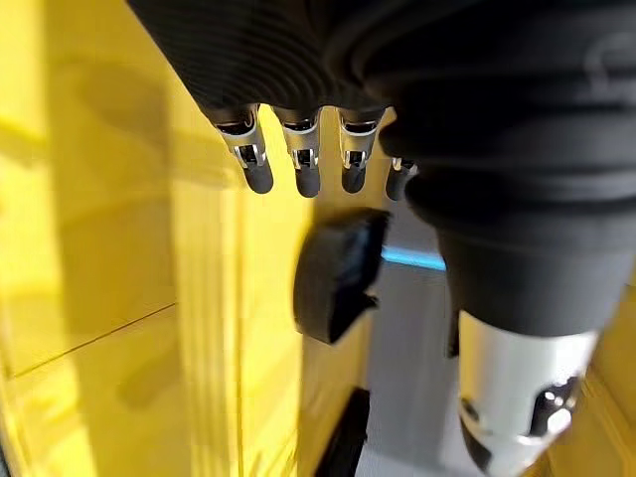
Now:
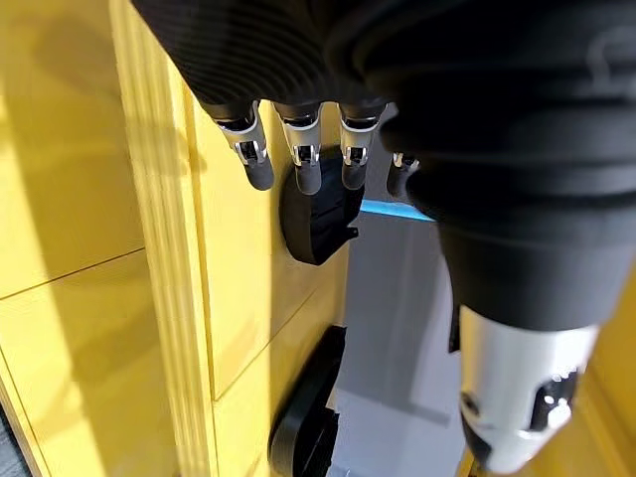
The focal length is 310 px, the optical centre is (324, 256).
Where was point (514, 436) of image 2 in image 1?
on the gripper
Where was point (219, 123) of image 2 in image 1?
on the gripper
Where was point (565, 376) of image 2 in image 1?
on the gripper
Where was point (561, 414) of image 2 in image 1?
on the gripper
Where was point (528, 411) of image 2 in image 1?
on the gripper
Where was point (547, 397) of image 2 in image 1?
on the gripper
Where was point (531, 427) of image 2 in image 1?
on the gripper
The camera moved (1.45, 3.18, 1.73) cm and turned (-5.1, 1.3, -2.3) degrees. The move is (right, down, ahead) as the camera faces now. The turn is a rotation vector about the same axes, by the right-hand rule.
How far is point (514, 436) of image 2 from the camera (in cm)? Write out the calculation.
In image 1: it moves with the camera, so can't triangulate
Depth ≈ 6.8 cm
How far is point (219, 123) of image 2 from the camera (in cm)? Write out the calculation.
In image 1: it moves with the camera, so can't triangulate
Depth ≈ 12.2 cm
